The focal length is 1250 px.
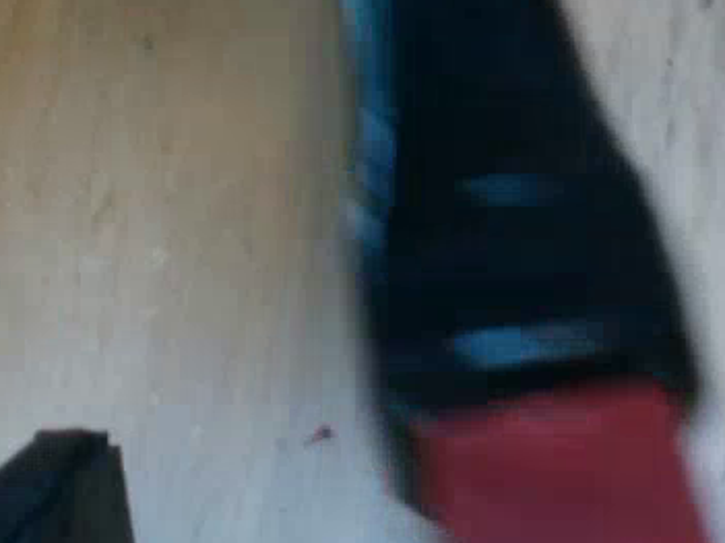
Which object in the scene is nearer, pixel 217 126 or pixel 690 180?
pixel 690 180

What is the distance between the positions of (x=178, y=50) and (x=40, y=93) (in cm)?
3.2

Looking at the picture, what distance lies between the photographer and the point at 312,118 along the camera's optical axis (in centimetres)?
27.1

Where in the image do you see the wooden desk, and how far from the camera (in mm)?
(69,164), 276 mm

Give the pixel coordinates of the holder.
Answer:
[471,19]

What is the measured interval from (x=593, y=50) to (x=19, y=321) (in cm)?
13.3

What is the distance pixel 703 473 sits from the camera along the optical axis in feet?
0.73

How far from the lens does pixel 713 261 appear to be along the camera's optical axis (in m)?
0.24

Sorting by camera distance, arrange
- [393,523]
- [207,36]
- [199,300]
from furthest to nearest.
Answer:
1. [207,36]
2. [199,300]
3. [393,523]

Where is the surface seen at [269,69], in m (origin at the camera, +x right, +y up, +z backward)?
(-0.021, 0.045, -0.278)

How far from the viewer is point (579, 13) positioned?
0.27m

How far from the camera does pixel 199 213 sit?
0.27m

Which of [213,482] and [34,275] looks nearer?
[213,482]

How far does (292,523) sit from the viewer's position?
23.3cm

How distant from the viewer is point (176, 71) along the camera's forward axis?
0.924 ft

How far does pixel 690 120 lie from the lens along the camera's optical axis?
255 mm

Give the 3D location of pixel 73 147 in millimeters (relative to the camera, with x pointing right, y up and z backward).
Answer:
(-63, 27, -277)

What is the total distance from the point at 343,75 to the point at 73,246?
0.223ft
